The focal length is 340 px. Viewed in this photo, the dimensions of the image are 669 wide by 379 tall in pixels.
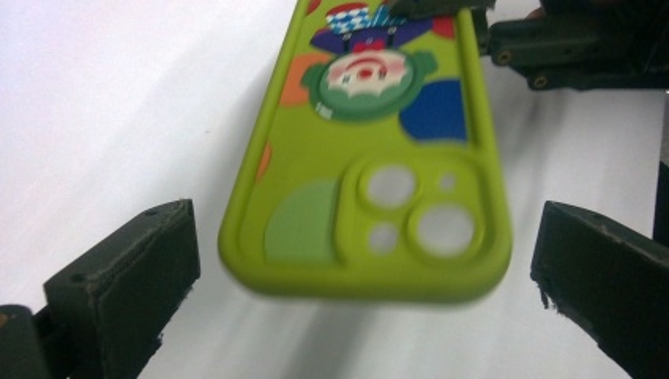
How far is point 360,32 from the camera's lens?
5.65 inches

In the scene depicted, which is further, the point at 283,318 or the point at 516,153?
the point at 516,153

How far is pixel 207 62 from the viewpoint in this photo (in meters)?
0.22

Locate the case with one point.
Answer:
(371, 158)

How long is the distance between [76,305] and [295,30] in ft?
0.44

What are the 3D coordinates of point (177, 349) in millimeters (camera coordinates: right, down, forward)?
(-72, 73, 156)

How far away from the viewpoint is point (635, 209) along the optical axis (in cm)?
20.3

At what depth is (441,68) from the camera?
0.410 feet

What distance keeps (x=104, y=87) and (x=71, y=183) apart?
0.06m

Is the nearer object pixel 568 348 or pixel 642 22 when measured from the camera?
pixel 642 22

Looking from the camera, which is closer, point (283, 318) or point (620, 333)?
point (620, 333)

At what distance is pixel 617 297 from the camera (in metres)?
0.07

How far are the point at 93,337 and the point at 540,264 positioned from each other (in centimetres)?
9.7

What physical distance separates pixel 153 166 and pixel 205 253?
59 millimetres

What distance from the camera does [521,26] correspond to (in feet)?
0.48

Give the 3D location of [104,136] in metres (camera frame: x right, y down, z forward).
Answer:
(-0.131, -0.030, 0.194)

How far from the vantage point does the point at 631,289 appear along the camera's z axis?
0.213 ft

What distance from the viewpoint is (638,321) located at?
0.06 m
